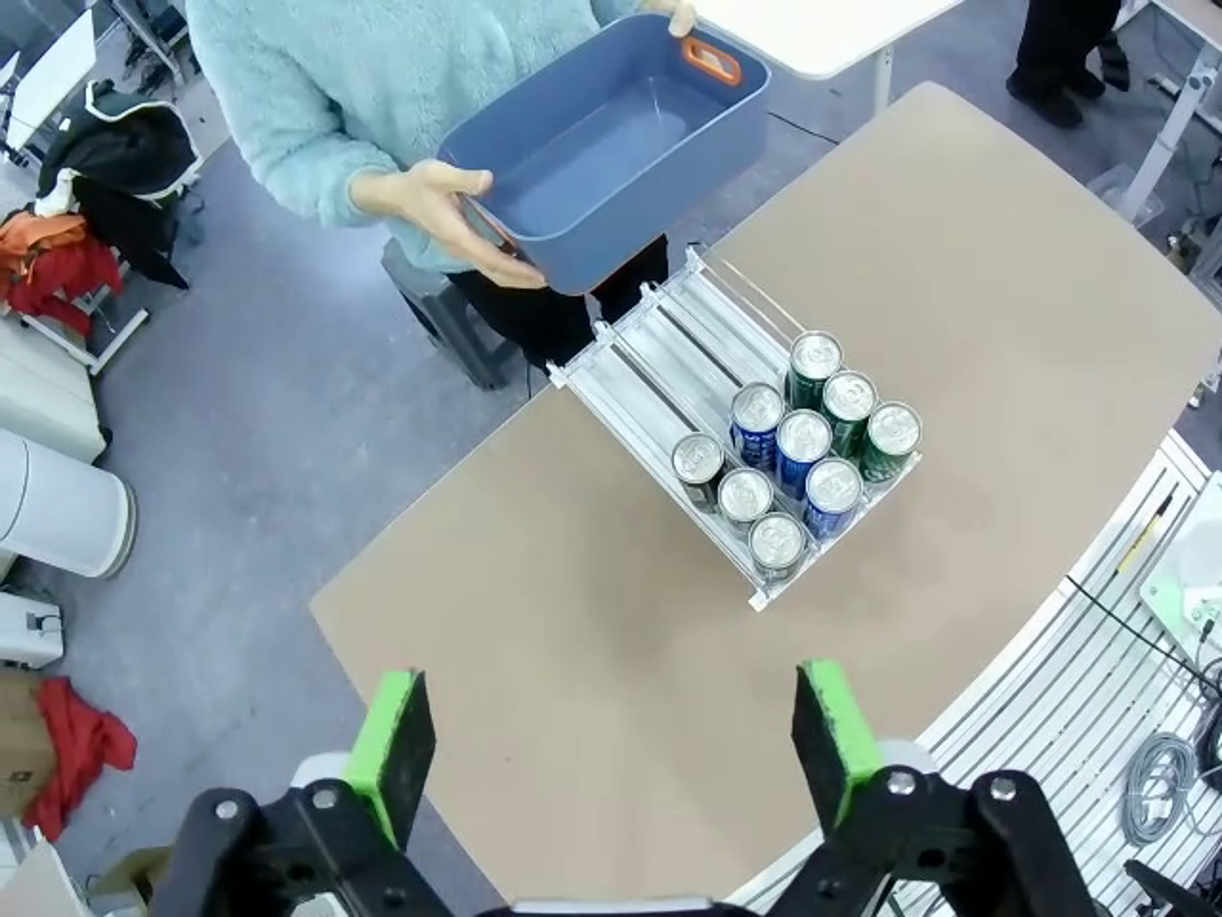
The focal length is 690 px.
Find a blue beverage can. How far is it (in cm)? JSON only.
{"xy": [757, 409], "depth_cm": 63.7}
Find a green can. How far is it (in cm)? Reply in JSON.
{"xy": [892, 430], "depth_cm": 60.1}
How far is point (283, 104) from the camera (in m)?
0.58
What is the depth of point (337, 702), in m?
1.70
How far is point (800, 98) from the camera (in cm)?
200.2
